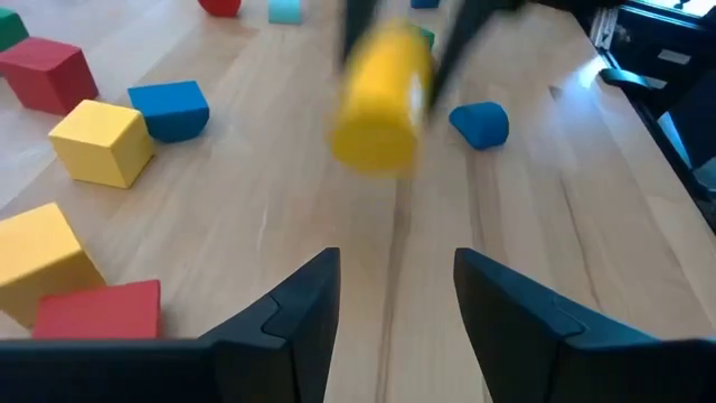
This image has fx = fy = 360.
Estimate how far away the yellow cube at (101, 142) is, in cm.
18.5
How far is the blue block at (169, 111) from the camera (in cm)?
22.1
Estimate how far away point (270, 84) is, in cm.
27.6
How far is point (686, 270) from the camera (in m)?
0.233
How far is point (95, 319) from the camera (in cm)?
12.8
